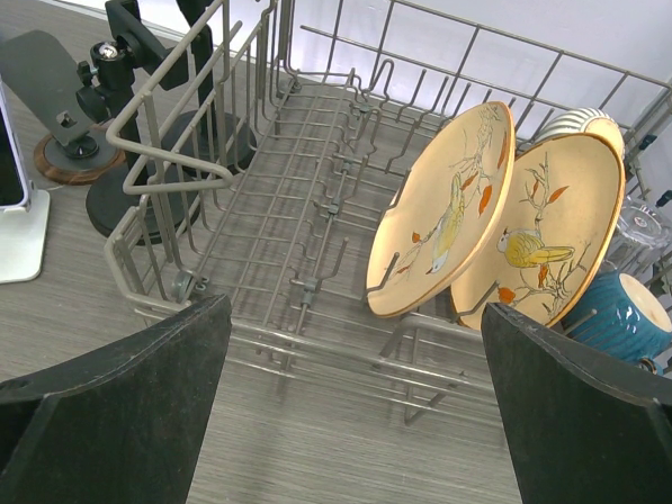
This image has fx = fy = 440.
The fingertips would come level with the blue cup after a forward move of 0.107 m.
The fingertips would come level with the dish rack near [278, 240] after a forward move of 0.236 m.
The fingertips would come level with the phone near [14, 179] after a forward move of 0.200 m.
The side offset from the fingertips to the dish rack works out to 0.088 m to the left.
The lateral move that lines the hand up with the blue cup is 0.225 m to the right.
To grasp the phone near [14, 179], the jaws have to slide left.
